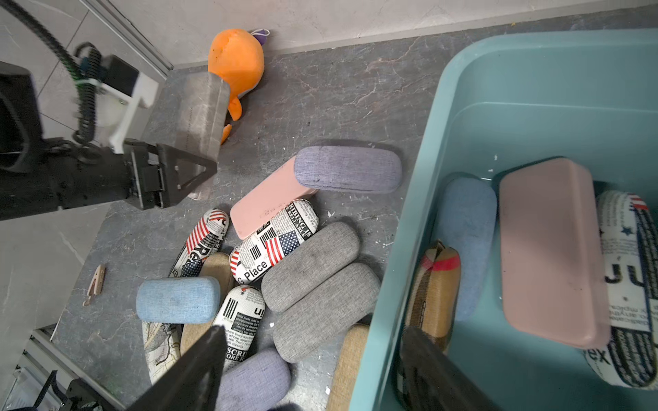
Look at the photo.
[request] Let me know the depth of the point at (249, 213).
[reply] From the viewpoint of this photo, the point at (249, 213) is 39.0 cm away.
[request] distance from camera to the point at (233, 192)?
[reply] Seen from the camera, the point at (233, 192) lies at a depth of 45.5 cm.
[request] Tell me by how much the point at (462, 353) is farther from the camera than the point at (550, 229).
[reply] The difference in camera distance, the point at (462, 353) minus the point at (550, 229), is 4.4 cm.
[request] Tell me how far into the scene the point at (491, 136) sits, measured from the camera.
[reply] The distance between the camera and the point at (491, 136) comes out to 23.9 cm.
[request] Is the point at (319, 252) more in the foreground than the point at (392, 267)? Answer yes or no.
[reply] No
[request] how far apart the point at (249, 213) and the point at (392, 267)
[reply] In the real scene, the point at (249, 213) and the point at (392, 267) are separated by 28.7 cm, point to point.
